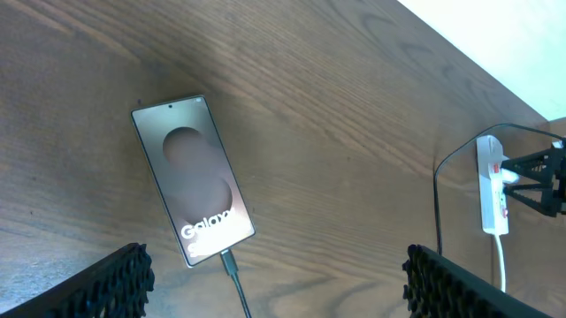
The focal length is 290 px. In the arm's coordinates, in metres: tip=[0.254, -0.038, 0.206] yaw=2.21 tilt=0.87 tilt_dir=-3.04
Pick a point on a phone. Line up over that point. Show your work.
Phone: at (175, 127)
Where the gripper would land: (166, 244)
Error right in the image ≈ -0.005 m, ignoring height (the point only appears right of the landing spot because of the viewpoint)
Error up in the image ≈ 0.112 m
Image right, in the arm's axes = (cos(yaw), sin(yaw)) = (cos(2.21), sin(2.21)) = (-0.597, 0.803)
Image up, in the arm's axes = (-sin(yaw), cos(yaw)) = (-0.803, -0.597)
Move = error right * image right + error up * image up = -0.005 * (-0.597, 0.803) + 0.112 * (-0.803, -0.597) = (-0.087, -0.071) m
New position = tip + move = (0.254, -0.038) + (-0.087, -0.071) = (0.167, -0.109) m
Length of the move = sqrt((-0.087)^2 + (-0.071)^2) = 0.112 m
Already lined up (within 0.02 m)? 0.112 >= 0.02, so no
